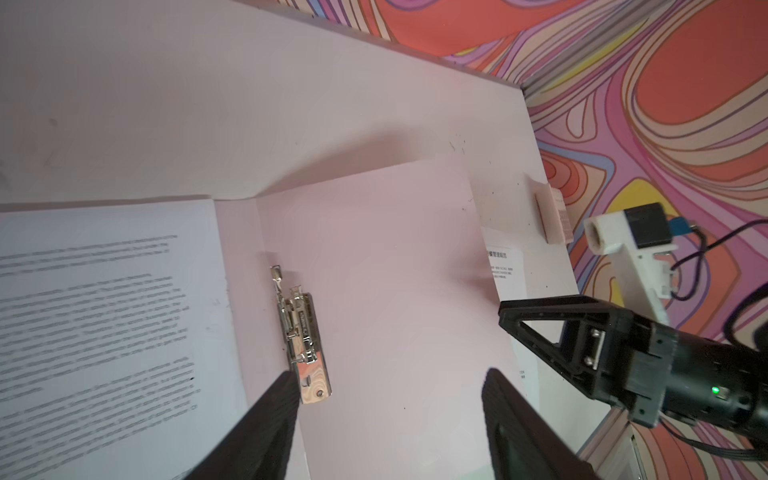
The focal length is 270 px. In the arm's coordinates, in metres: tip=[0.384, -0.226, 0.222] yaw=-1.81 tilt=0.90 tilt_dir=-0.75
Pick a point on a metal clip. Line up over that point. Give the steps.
Metal clip: at (294, 307)
Going straight down, the gripper lands at: (272, 347)
Gap right in the picture ≈ 0.016 m
Gap up in the picture ≈ 0.035 m
Picture right, in the arm's axes = (cos(yaw), sin(yaw)) = (cos(-1.81), sin(-1.81)) = (-0.237, -0.972)
Picture up, in the arm's axes = (-sin(yaw), cos(yaw)) = (0.972, -0.237)
Move = gap right * picture right + gap up * picture up = 0.016 * (-0.237, -0.972) + 0.035 * (0.972, -0.237) = (0.030, -0.024) m
Goal = tip + move = (0.384, -0.226) + (0.030, -0.024) = (0.414, -0.250) m
Length of the move = sqrt(0.030^2 + (-0.024)^2) = 0.038 m
Lined up before the move (within 0.02 m)? 0.038 >= 0.02, so no
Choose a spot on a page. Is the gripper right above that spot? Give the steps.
Page: at (124, 395)
Going straight down, the gripper lands at: (272, 347)
Gap right in the picture ≈ -0.103 m
Gap up in the picture ≈ -0.028 m
Picture right, in the arm's axes = (cos(yaw), sin(yaw)) = (cos(-1.81), sin(-1.81)) = (-0.237, -0.972)
Picture up, in the arm's axes = (-sin(yaw), cos(yaw)) = (0.972, -0.237)
Move = gap right * picture right + gap up * picture up = -0.103 * (-0.237, -0.972) + (-0.028) * (0.972, -0.237) = (-0.003, 0.107) m
Goal = tip + move = (0.384, -0.226) + (-0.003, 0.107) = (0.381, -0.119) m
Length of the move = sqrt((-0.003)^2 + 0.107^2) = 0.107 m
Lined up (within 0.02 m)? 0.107 >= 0.02, so no
